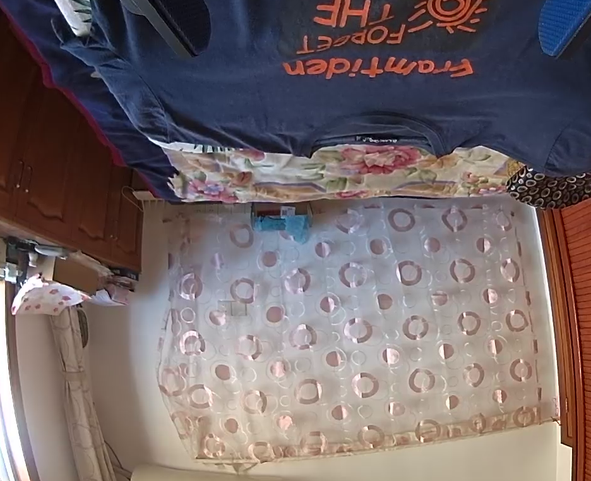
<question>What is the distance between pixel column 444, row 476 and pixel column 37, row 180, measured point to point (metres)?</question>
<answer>2.51 m</answer>
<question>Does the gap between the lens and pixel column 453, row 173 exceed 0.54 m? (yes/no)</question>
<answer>yes</answer>
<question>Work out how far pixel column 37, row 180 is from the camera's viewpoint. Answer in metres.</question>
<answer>1.30 m</answer>
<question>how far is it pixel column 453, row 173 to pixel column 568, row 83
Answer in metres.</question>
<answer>1.00 m</answer>
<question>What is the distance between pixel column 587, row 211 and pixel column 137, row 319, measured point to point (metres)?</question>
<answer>2.28 m</answer>
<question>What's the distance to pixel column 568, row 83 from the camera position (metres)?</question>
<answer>0.32 m</answer>
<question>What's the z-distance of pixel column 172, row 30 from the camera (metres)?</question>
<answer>0.09 m</answer>
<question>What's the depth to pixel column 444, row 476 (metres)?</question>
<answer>1.92 m</answer>
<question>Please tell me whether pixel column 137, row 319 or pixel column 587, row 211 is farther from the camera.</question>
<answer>pixel column 137, row 319</answer>
